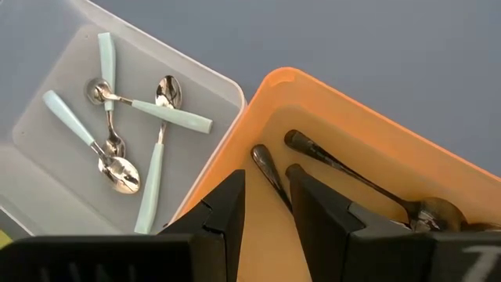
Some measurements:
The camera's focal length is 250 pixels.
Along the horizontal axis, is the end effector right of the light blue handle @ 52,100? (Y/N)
Y

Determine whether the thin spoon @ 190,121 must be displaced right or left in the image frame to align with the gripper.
right

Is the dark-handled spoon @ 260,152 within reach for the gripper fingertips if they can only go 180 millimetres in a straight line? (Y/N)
Y

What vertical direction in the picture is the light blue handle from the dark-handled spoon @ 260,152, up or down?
up

